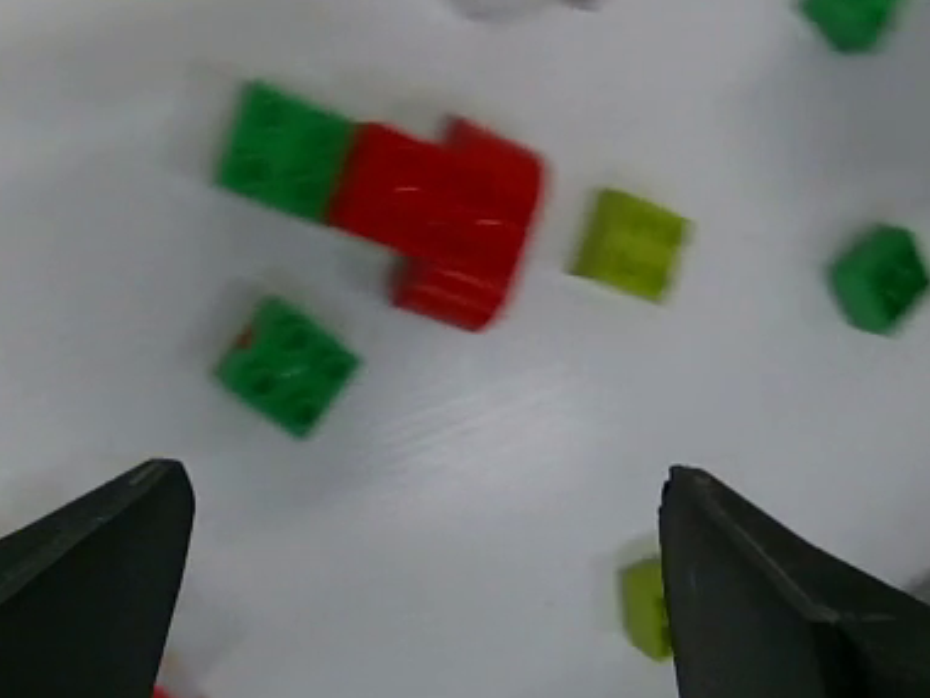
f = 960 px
To drag the dark green brick near (286, 152) away from the bright green brick near (633, 240), should I pull it rightward in the picture?
=> No
Suppose the dark green brick near (286, 152) and the bright green brick near (633, 240) trade spots. Would the dark green brick near (286, 152) then be the one farther right in the image?
=> Yes
